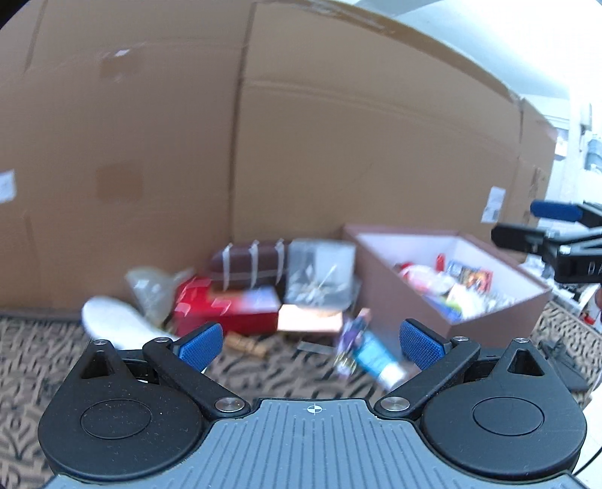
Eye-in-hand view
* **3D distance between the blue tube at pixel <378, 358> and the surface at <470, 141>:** 18.6 inches.
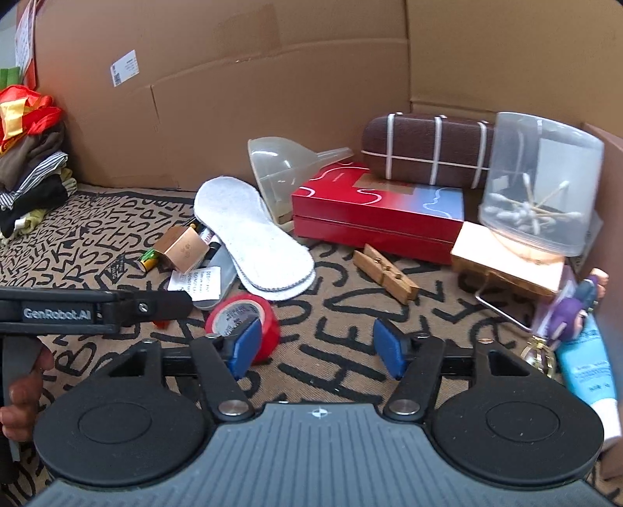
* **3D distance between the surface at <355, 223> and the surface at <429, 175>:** 3.2 inches.
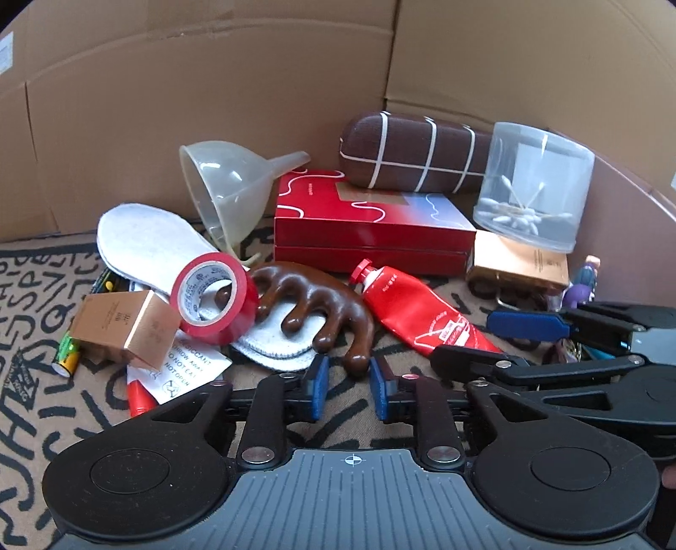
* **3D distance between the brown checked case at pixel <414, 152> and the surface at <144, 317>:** 8.2 inches.
